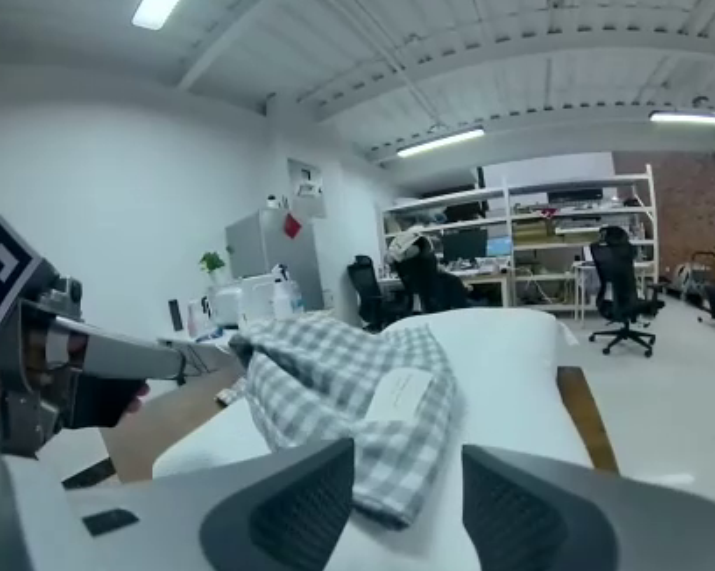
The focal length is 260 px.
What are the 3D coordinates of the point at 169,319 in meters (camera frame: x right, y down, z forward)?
(-1.375, 0.210, 1.762)

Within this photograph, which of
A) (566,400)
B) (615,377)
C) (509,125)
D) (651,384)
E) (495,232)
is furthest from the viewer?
(495,232)

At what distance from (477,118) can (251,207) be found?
10.109 feet

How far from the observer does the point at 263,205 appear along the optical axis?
251.8 centimetres

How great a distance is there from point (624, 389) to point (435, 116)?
3419 mm

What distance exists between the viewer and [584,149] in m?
2.753

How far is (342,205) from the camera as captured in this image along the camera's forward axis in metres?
3.175

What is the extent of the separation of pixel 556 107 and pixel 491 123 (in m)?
0.903

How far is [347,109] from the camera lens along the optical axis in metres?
2.644

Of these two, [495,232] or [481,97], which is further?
[495,232]

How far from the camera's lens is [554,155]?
3.054 metres

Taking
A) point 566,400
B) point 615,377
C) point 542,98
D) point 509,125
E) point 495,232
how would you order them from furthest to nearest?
point 495,232 > point 509,125 > point 542,98 > point 615,377 > point 566,400

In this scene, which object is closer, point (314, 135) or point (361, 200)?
point (314, 135)

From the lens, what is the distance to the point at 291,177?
2.545m

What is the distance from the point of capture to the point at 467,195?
337.0 cm

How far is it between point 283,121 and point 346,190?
1.249 metres

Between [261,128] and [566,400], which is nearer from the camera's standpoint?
[566,400]

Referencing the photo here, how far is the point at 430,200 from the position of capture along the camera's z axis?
368.8 centimetres

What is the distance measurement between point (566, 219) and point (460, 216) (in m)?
2.491

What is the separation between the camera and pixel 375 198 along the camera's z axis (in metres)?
4.176

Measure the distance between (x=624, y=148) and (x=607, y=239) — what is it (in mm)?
2499

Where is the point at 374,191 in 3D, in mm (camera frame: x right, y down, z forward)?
(236, -1500, 4150)

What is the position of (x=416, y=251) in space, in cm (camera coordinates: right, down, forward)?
(45.2, -27.4, 202.1)
